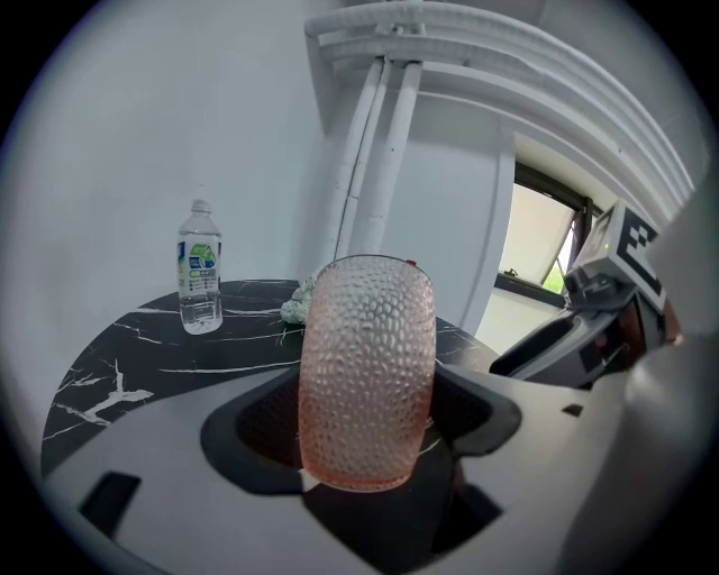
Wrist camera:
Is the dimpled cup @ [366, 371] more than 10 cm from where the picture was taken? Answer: No
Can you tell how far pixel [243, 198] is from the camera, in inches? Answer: 21.2
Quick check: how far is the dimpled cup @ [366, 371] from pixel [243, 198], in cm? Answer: 75.7
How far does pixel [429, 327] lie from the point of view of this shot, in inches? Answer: 3.8
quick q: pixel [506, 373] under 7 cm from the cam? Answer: No
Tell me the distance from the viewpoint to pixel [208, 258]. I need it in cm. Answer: 18.7
